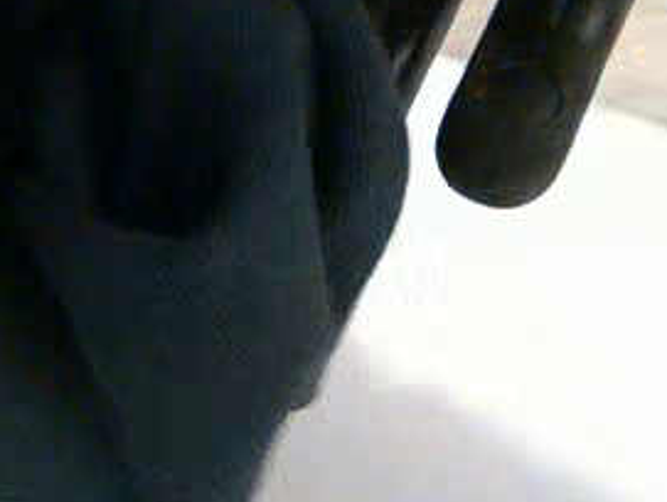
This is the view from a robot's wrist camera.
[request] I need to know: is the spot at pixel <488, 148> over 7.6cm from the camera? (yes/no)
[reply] yes
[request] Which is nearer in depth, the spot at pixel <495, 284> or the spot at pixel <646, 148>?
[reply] spot at pixel <495, 284>
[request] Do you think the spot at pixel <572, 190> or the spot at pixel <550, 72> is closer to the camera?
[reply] spot at pixel <550, 72>
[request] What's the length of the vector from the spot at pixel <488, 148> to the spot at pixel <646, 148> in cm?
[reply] 31.5
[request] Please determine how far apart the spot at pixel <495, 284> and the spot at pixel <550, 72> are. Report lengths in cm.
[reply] 12.7
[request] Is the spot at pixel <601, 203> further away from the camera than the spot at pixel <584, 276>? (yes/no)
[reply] yes
